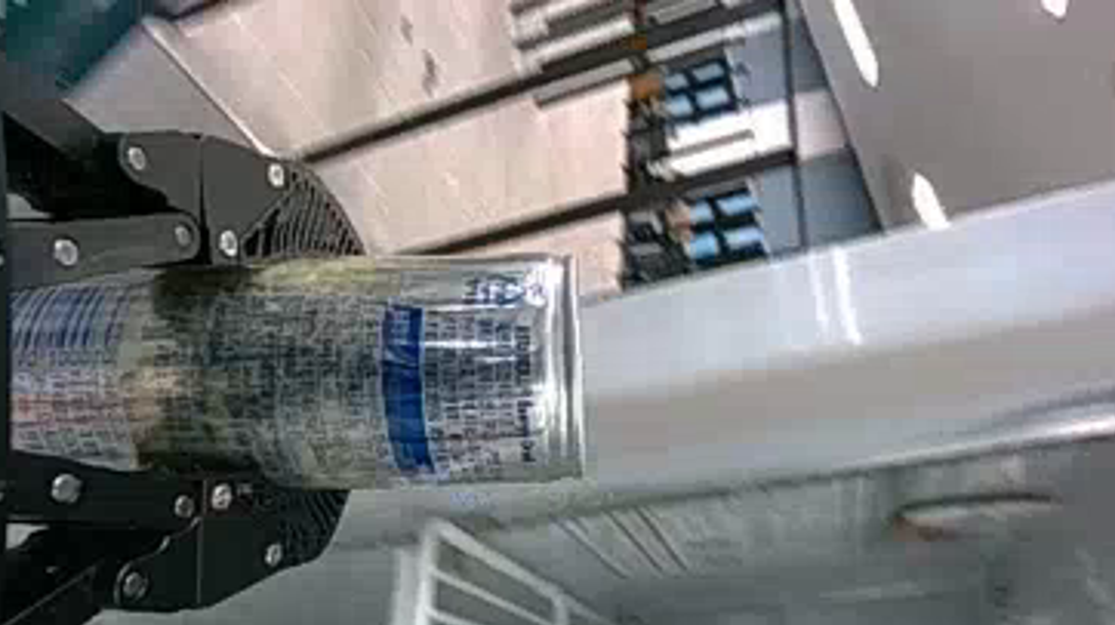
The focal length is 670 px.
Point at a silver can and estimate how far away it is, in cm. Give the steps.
Pixel: (337, 374)
Endpoints: (295, 263), (298, 484)
Size in the image = sqrt((298 - 295)^2 + (484 - 263)^2) = 221 px
Actual size ≈ 4.8 cm
Depth = focal length * actual size / size in the image = 670 * 4.8 / 221 = 14.6 cm
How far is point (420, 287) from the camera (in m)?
0.147
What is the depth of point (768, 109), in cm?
522.6
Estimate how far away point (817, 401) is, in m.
0.220
